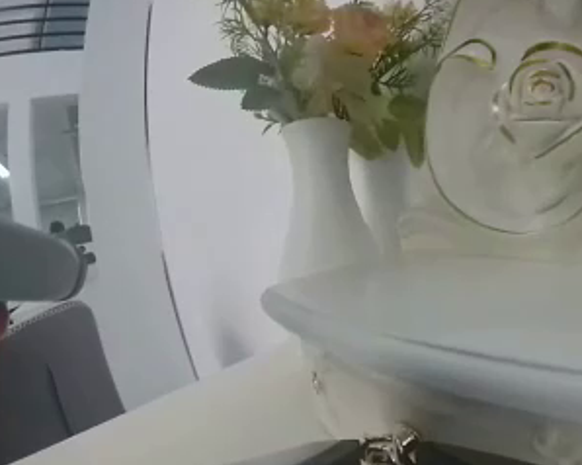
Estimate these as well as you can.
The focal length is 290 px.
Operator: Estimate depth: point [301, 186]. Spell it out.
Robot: Two hundred forty-six millimetres
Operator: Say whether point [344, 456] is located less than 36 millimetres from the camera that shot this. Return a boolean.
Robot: False
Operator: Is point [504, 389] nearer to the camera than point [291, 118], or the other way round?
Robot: Point [504, 389]
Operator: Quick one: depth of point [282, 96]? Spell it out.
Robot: Two hundred thirteen millimetres
